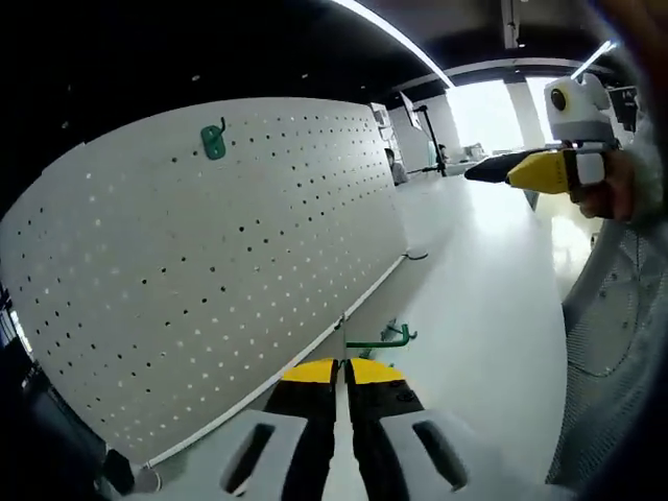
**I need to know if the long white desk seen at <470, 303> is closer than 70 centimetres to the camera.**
Yep

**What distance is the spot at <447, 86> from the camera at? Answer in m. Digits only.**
3.717

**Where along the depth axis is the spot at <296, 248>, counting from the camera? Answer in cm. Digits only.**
29.6

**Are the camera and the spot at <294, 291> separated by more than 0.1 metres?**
Yep

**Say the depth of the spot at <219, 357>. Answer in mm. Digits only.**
215

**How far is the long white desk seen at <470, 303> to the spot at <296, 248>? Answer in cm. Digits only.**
27.4

